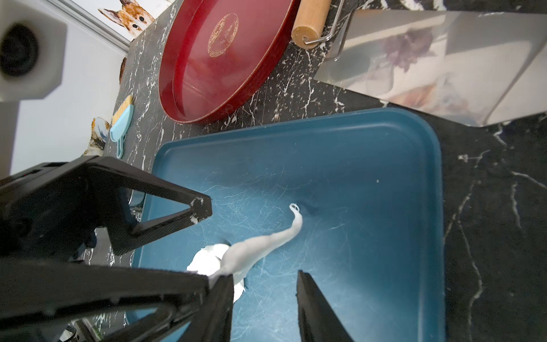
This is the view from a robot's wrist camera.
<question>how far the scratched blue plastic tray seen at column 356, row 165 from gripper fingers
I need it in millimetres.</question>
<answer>110 millimetres</answer>
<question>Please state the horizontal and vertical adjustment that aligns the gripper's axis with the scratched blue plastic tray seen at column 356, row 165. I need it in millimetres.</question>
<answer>right 73 millimetres / up 24 millimetres</answer>
